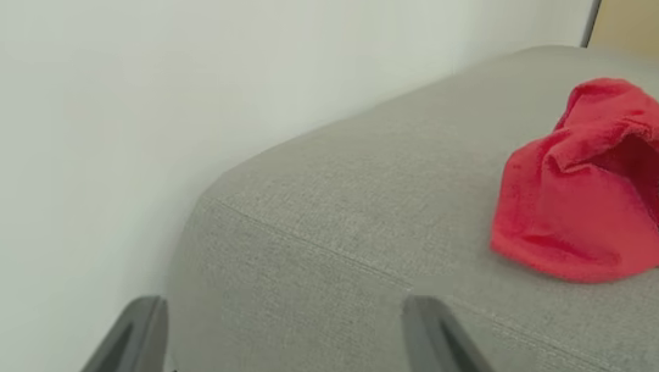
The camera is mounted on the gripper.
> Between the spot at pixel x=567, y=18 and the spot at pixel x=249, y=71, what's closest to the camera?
the spot at pixel x=249, y=71
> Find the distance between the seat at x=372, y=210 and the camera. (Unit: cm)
52 centimeters
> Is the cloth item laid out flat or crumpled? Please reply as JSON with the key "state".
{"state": "crumpled"}
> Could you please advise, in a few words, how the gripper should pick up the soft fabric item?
Pinch a raised fold, then lift gently.
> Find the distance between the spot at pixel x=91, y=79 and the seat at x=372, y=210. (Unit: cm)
27 centimeters
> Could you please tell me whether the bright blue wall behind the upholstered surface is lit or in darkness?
The wall is actually white or very pale rather than bright blue, and it is well lit.
